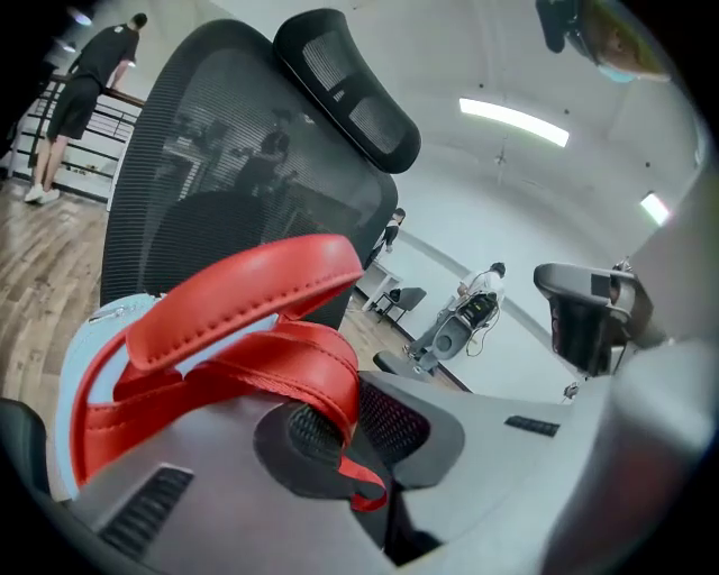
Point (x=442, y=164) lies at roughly 2.58 meters from the camera.
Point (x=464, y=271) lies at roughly 2.37 meters from the camera.
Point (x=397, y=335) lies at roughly 2.55 meters from the camera.
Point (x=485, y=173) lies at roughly 2.15 meters from the camera.
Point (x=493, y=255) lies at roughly 2.11 meters from the camera.
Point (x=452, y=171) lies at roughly 2.48 meters from the camera.
